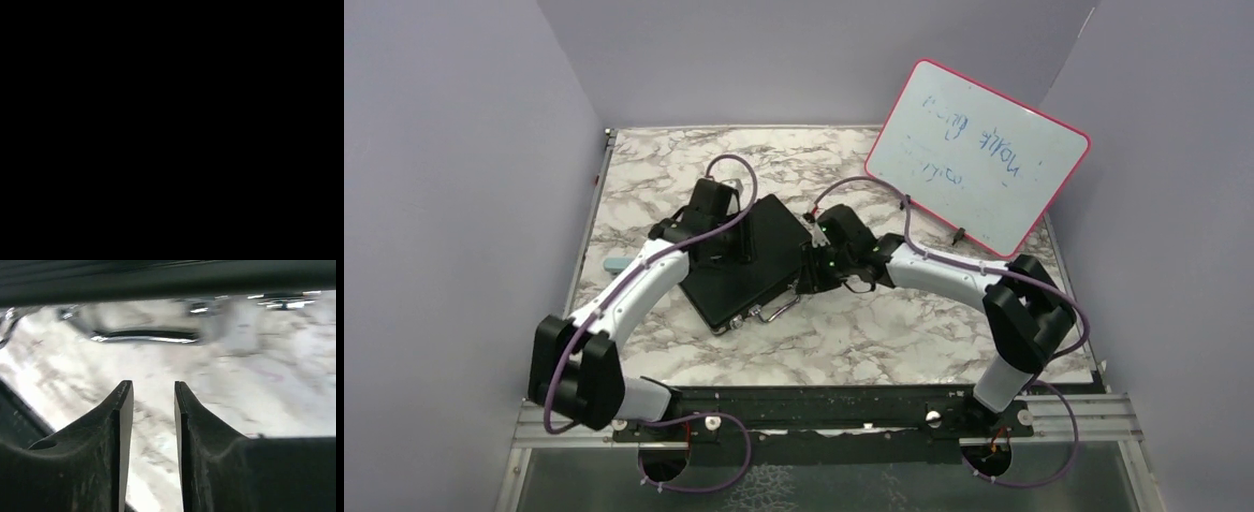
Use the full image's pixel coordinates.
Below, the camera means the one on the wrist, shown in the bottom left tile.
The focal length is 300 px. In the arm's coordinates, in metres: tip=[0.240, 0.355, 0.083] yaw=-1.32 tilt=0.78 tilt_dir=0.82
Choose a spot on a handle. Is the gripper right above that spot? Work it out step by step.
Handle: pixel (144, 336)
Spot straight below the gripper: (204, 356)
Gap right in the picture ≈ -0.043 m
Gap up in the picture ≈ 0.012 m
Picture right, in the arm's axes = (cos(yaw), sin(yaw)) = (cos(-1.32), sin(-1.32)) = (0.248, -0.969)
Picture up, in the arm's axes = (-sin(yaw), cos(yaw)) = (0.969, 0.248)
Move = gap right × picture right + gap up × picture up = -0.043 × (0.248, -0.969) + 0.012 × (0.969, 0.248) = (0.001, 0.045) m
New position = tip + move = (0.240, 0.355) + (0.001, 0.045) = (0.241, 0.400) m
Length of the move = √(0.001² + 0.045²) = 0.045 m
Lined up (within 0.02 m)? 0.045 ≥ 0.02, so no
